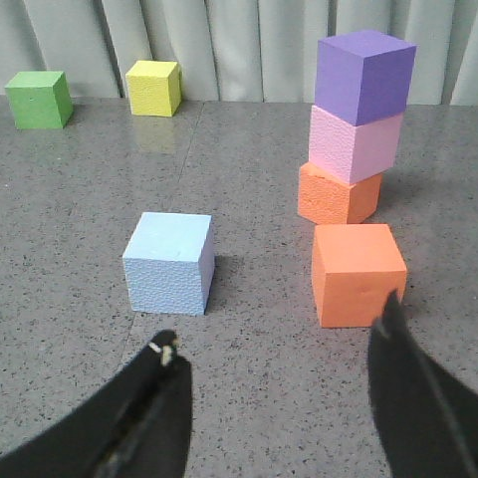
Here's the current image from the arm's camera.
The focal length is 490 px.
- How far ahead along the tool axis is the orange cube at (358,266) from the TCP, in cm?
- about 23.6 centimetres
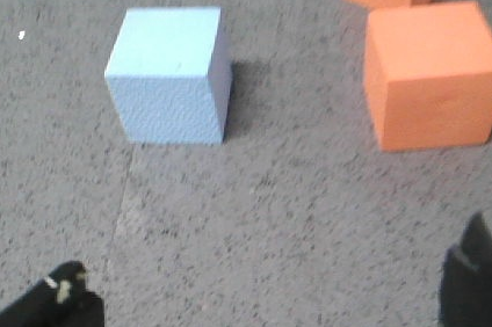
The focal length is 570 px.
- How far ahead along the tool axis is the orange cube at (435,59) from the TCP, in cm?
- about 20.0 centimetres
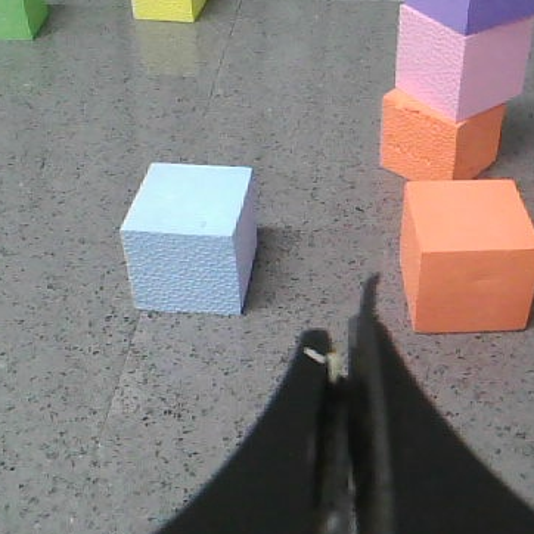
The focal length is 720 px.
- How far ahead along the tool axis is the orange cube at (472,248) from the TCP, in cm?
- about 23.2 centimetres
